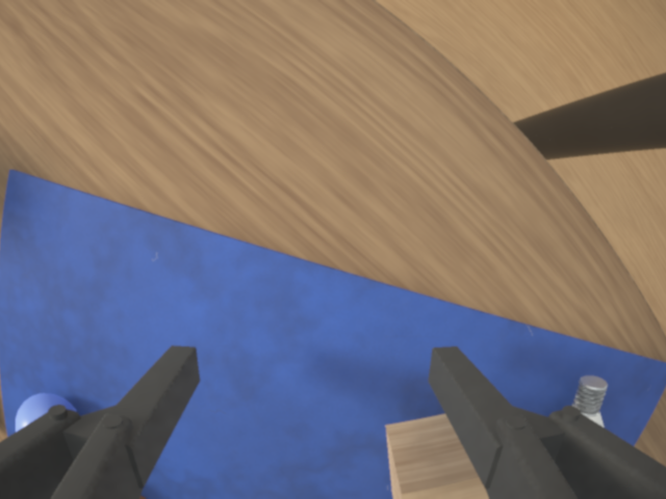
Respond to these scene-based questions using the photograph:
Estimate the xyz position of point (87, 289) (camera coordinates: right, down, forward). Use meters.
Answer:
(-0.104, 0.017, 0.139)

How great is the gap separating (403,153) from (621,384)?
163mm

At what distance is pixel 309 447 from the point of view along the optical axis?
0.495 feet

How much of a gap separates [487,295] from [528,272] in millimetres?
20

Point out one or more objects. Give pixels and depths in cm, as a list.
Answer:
- block [430,462]: 12.1 cm

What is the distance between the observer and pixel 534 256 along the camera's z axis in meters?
0.142

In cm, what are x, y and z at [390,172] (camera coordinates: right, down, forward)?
(2.1, -2.8, 13.7)

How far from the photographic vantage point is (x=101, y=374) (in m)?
0.145

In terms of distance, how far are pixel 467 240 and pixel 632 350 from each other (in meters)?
0.118

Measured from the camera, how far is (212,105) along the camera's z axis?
0.132 m

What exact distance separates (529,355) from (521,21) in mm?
1113

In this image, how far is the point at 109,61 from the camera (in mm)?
128

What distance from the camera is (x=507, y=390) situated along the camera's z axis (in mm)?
148

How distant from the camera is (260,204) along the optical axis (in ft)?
0.453

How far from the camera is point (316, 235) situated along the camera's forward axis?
0.459 feet
